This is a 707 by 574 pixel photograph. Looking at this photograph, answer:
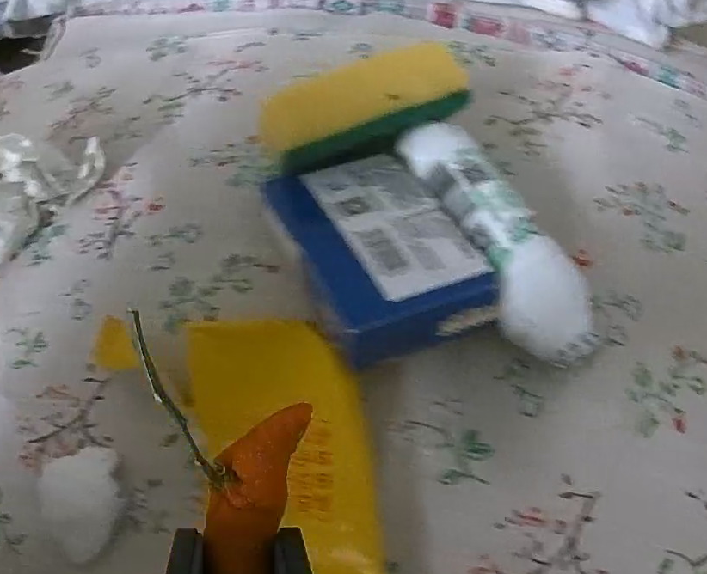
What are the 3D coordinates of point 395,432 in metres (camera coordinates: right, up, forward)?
(0.016, -0.051, 0.185)

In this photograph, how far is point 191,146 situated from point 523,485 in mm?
231

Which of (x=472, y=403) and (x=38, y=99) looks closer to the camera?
(x=472, y=403)

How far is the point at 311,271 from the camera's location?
181 mm

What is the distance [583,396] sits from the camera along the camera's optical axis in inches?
7.30

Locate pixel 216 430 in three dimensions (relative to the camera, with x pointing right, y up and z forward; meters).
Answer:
(-0.048, -0.050, 0.176)

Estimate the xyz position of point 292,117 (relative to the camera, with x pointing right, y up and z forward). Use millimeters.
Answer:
(-21, 66, 197)

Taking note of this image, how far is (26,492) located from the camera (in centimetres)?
18.1

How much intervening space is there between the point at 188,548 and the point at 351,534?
74 millimetres

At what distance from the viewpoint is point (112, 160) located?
0.277 meters

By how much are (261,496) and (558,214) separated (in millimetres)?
185

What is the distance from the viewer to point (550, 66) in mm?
284

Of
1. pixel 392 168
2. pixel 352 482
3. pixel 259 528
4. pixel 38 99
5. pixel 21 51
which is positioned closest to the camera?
pixel 259 528

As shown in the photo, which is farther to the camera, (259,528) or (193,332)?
(193,332)

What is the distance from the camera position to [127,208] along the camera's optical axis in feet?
0.844

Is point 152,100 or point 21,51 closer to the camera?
point 152,100

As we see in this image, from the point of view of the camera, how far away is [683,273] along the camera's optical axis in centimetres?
21.0

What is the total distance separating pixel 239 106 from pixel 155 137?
0.051 m

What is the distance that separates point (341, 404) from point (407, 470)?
0.034 m

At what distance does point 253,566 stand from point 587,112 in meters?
0.266

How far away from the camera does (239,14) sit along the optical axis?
0.341m

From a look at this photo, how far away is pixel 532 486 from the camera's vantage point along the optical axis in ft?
0.558

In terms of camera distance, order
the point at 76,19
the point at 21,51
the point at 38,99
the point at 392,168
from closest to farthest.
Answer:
the point at 392,168 → the point at 38,99 → the point at 76,19 → the point at 21,51
